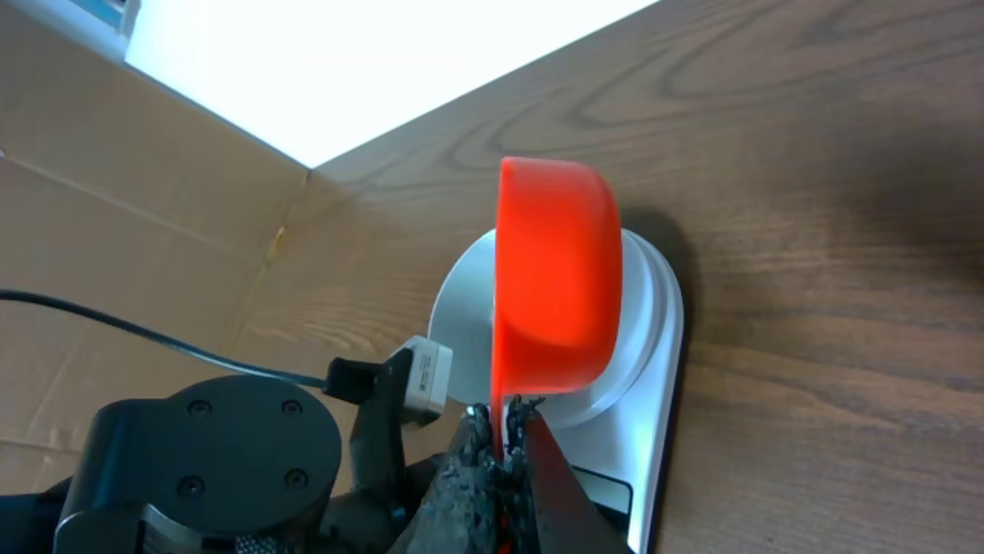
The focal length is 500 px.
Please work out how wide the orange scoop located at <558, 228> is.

2.4 centimetres

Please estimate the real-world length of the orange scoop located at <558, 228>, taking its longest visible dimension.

4.7 centimetres

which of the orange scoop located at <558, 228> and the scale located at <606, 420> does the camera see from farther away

the scale

